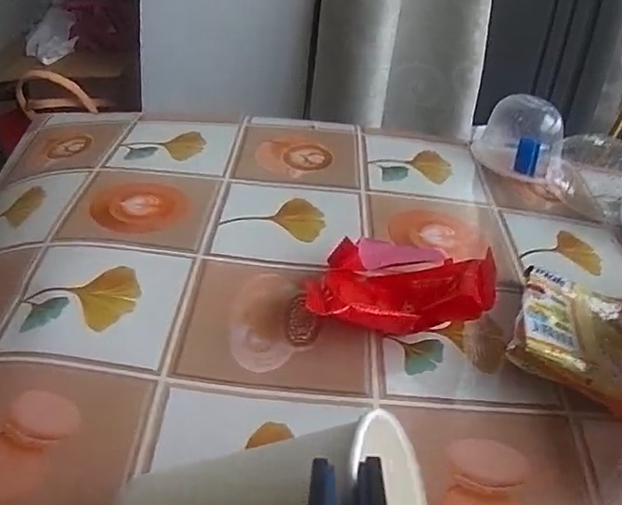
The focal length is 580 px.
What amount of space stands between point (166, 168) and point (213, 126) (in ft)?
0.277

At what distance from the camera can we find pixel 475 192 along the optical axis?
17.12 inches

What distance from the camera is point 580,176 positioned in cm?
41.7

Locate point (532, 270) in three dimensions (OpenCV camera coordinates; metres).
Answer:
(0.133, 0.008, 0.328)

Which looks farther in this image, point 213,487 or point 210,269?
point 210,269

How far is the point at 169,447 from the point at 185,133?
31.4 cm

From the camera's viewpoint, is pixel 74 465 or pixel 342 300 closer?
pixel 74 465

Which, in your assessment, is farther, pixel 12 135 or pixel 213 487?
pixel 12 135

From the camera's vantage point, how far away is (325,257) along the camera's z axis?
346 mm

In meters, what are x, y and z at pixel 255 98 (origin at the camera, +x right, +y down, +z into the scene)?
(-0.096, -0.266, 0.967)

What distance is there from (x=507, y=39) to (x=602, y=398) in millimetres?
820

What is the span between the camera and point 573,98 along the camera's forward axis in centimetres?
97.7

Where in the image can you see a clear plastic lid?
(519, 133)

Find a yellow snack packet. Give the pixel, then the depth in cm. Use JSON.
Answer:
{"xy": [570, 334], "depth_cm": 27.7}

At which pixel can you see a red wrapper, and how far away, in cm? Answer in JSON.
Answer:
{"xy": [402, 292], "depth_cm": 30.1}

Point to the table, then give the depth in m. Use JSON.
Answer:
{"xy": [74, 442], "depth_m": 0.221}

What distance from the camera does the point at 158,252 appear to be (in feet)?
1.099

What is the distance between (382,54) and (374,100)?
76 millimetres

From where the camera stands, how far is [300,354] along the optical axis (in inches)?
10.92

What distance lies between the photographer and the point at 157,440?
0.747 feet

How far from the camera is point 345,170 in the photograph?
17.35 inches
